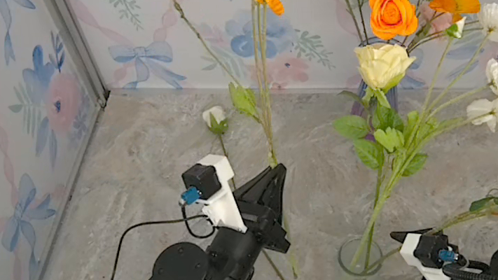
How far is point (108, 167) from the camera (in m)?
1.106
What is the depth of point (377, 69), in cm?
64.4
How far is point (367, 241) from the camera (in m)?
0.763
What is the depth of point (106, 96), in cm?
124.0
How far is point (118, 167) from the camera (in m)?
1.104
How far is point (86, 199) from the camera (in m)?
1.050
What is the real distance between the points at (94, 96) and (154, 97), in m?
0.150
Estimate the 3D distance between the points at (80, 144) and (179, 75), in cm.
27.4
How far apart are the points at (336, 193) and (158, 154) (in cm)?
39.3
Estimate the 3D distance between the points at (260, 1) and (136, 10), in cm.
59.2
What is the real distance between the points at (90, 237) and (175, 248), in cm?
55.5
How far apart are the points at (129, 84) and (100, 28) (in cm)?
16.5
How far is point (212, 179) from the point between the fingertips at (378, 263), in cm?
29.5
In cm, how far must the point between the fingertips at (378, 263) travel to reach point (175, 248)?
32.1
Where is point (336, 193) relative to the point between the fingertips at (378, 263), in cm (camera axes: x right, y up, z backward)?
-5.0, 7.2, -31.4
